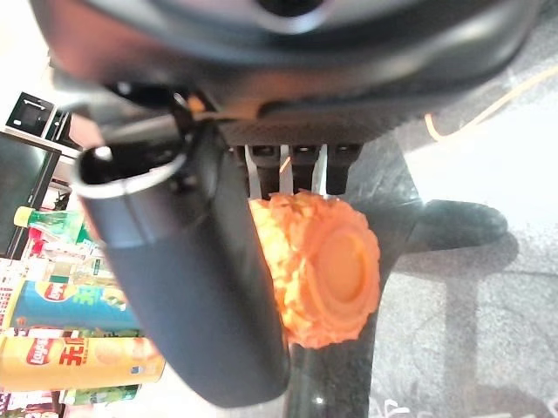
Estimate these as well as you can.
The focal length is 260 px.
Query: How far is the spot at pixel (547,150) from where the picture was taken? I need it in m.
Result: 0.136
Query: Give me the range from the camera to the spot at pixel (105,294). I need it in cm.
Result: 42.6
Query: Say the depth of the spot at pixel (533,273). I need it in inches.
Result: 5.0
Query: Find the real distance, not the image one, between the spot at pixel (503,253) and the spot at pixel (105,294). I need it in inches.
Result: 19.8
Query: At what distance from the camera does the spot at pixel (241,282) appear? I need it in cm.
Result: 6.7
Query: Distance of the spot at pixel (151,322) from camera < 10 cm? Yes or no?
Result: yes
